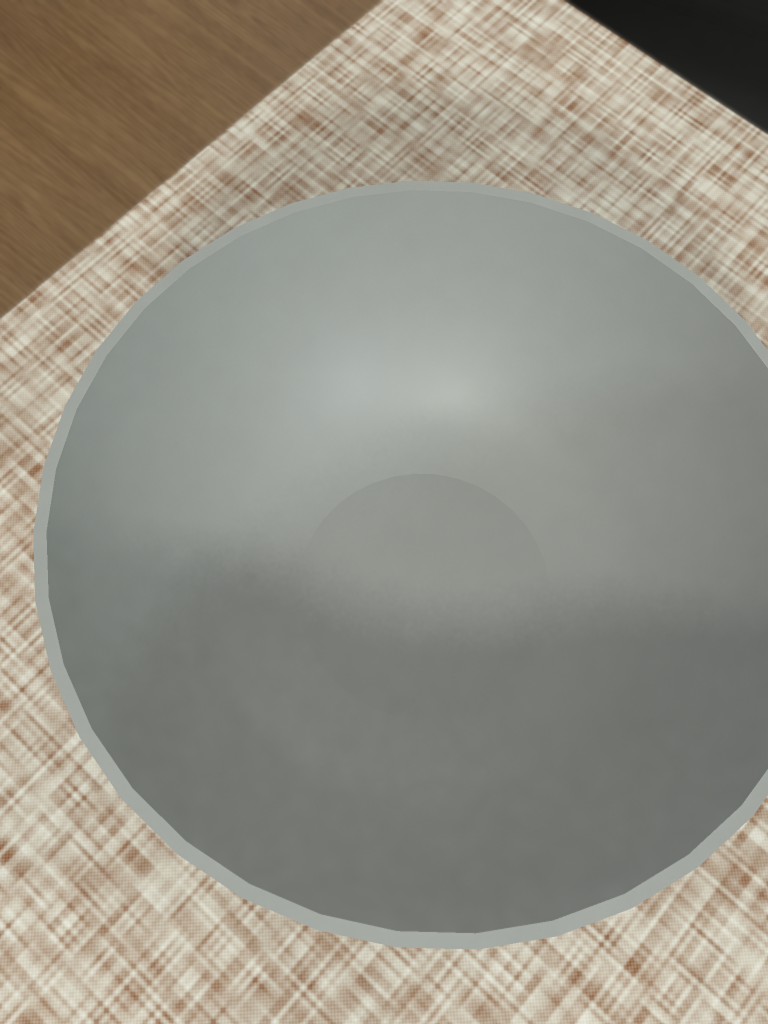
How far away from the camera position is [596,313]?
275 mm

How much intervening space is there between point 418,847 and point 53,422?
0.571 feet

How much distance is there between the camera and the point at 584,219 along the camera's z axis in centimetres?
25.6

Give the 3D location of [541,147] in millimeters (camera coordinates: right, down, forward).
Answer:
(57, -131, 353)

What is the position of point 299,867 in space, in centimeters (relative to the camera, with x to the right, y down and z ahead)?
(-1.9, 8.0, 22.3)

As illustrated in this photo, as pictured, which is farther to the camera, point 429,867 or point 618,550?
point 618,550

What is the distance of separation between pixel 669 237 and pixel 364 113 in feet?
0.388

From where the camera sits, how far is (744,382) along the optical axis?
0.250m

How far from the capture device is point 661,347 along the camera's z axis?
0.880ft

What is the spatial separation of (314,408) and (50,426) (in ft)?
0.284

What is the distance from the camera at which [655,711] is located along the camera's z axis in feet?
0.847

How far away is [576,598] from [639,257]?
9.8cm

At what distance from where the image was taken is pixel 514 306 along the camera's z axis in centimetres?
28.5

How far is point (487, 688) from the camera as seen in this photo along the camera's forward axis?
28.2 centimetres

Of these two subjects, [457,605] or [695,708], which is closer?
[695,708]

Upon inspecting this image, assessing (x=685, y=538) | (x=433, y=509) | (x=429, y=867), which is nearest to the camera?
(x=429, y=867)

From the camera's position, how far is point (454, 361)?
0.976ft

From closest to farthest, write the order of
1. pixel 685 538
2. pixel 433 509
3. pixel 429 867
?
pixel 429 867 < pixel 685 538 < pixel 433 509

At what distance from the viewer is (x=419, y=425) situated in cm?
30.5

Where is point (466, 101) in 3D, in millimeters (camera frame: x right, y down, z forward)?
(30, -150, 360)

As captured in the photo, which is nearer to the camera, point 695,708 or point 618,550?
point 695,708

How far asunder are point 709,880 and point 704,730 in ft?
0.182

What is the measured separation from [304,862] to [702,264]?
237 millimetres
